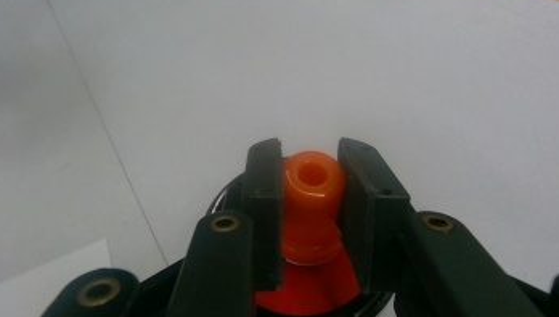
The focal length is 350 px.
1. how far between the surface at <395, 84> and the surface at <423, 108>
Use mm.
22 millimeters.
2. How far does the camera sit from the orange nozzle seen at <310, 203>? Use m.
0.091 meters.
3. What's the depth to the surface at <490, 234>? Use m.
0.128 meters.
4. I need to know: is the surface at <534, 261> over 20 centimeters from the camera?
Nope.
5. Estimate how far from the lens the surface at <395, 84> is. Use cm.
18.8 centimeters.
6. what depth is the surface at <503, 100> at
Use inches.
6.9 inches.
